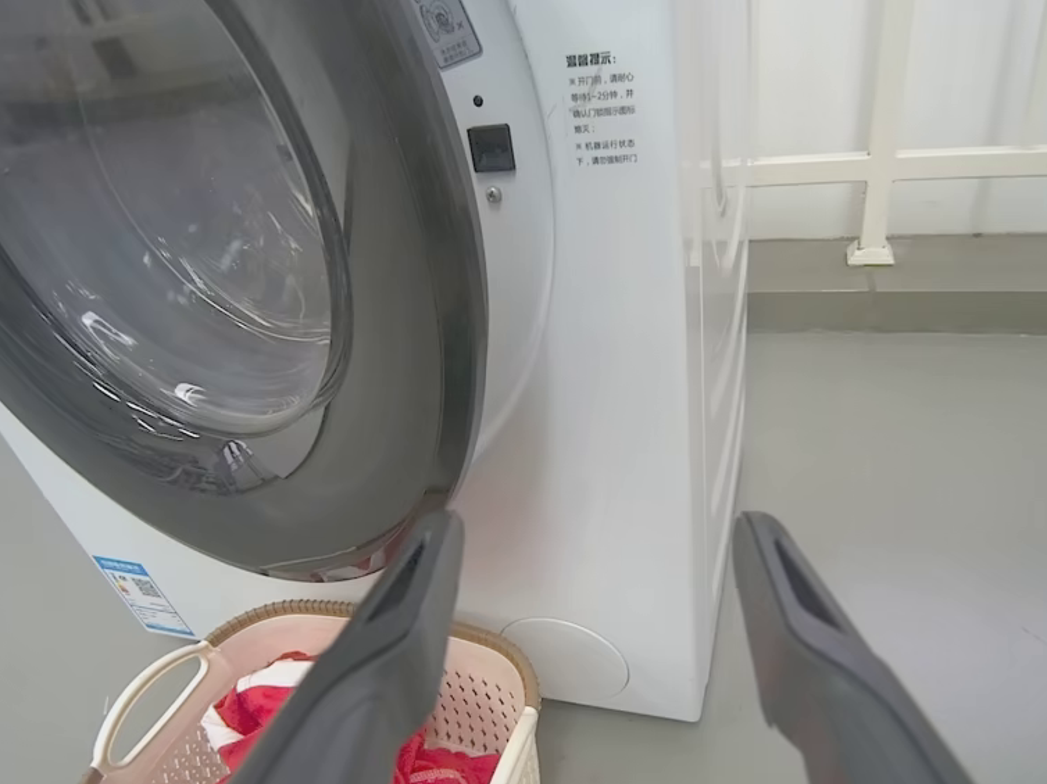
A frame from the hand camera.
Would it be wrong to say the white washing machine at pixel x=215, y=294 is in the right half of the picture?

yes

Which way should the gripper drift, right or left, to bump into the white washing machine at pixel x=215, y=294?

left

